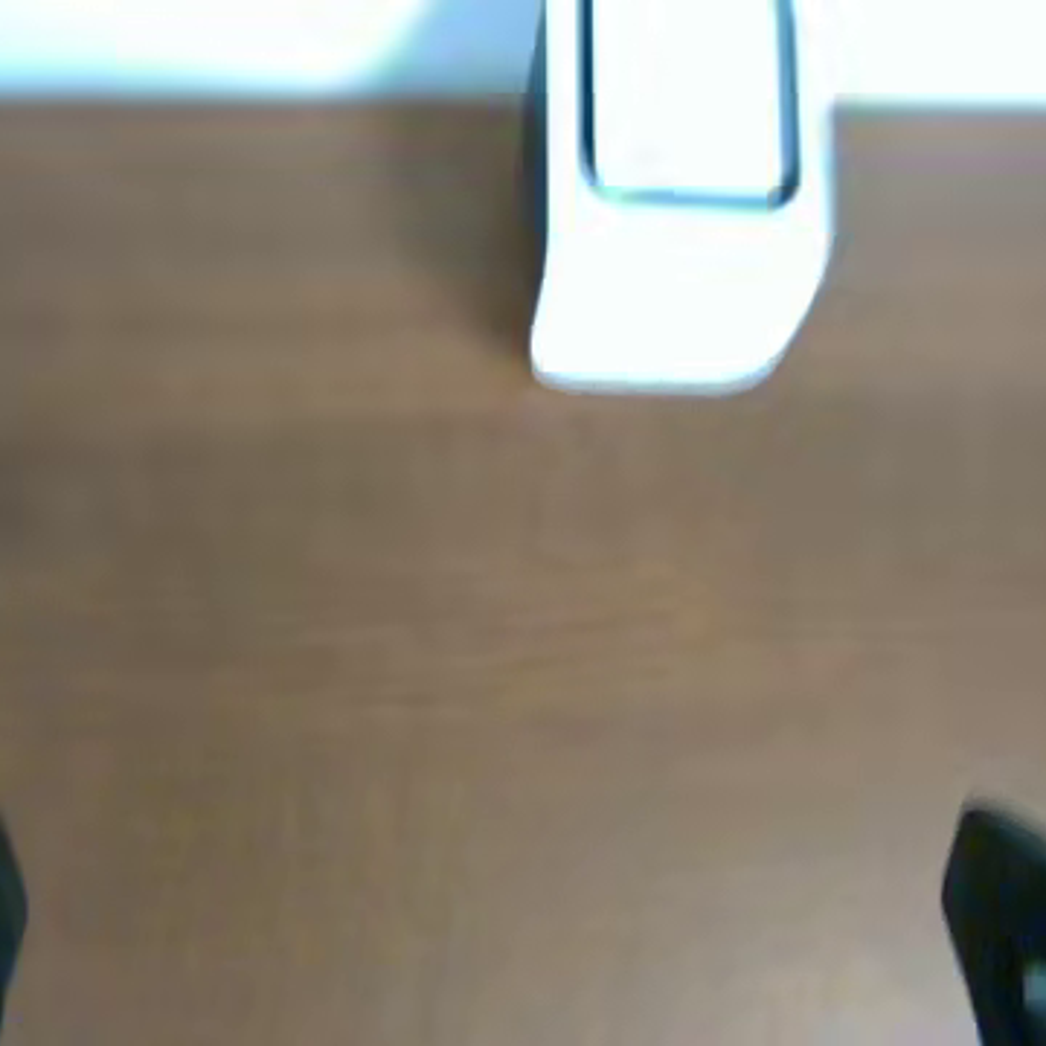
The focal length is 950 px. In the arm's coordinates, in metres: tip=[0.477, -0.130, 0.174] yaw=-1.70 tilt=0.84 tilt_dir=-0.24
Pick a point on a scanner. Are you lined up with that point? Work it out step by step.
Scanner: pixel (678, 216)
Spot straight below the gripper: (404, 883)
Gap right in the picture ≈ 0.074 m
Gap up in the picture ≈ 0.192 m
Picture right, in the arm's axes = (cos(yaw), sin(yaw)) = (cos(-1.70), sin(-1.70)) = (-0.129, -0.992)
Picture up, in the arm's axes = (-sin(yaw), cos(yaw)) = (0.992, -0.129)
Move = gap right × picture right + gap up × picture up = 0.074 × (-0.129, -0.992) + 0.192 × (0.992, -0.129) = (0.181, -0.098) m
Goal = tip + move = (0.477, -0.130) + (0.181, -0.098) = (0.658, -0.228) m
Length of the move = √(0.181² + (-0.098)²) = 0.206 m
Lined up (within 0.02 m)? 0.206 ≥ 0.02, so no
